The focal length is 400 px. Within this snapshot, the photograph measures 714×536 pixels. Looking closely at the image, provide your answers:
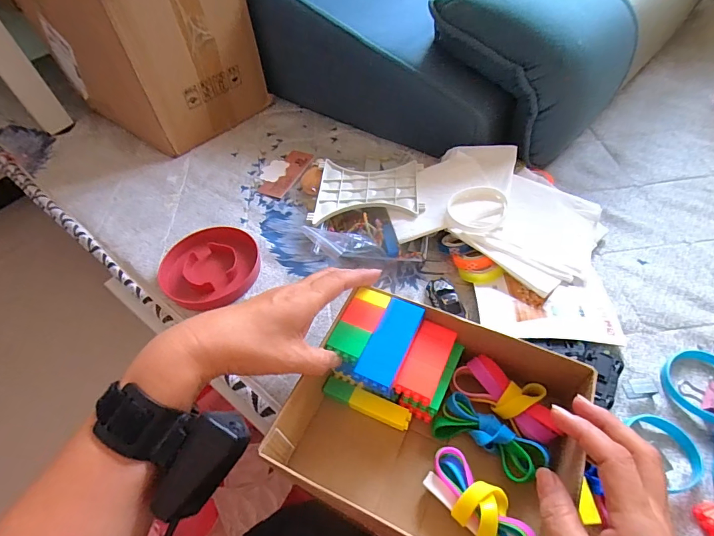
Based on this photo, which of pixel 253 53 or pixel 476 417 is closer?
pixel 476 417

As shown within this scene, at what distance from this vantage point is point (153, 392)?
10.29 inches

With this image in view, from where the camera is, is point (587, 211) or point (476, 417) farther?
point (587, 211)

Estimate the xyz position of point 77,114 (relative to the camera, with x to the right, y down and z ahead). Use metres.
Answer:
(-0.555, -0.305, 0.797)

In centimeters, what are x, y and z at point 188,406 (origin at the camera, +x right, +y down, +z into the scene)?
(-11.7, 9.6, 27.9)

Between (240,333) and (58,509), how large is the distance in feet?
0.46

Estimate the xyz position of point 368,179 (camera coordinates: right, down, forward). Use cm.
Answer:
(1.6, -12.1, 54.6)

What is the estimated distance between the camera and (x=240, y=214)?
0.57m

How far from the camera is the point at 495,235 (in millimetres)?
458

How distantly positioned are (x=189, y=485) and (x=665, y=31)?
37.49 inches

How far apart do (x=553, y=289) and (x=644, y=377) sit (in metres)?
0.11

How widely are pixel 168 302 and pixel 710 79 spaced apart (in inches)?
36.53

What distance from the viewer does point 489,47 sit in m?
0.49

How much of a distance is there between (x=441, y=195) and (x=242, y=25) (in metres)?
0.44

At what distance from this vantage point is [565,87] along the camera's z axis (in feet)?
1.60

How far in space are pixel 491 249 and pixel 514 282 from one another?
0.04 m

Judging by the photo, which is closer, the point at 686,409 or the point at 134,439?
the point at 134,439

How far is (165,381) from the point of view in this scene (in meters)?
0.27

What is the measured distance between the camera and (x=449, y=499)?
1.001ft

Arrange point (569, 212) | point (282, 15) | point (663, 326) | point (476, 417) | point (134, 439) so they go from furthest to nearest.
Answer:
point (282, 15), point (569, 212), point (663, 326), point (476, 417), point (134, 439)

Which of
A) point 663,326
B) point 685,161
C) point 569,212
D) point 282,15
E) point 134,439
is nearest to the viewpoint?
point 134,439

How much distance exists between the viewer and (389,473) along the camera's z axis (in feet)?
1.10

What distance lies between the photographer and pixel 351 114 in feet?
2.24
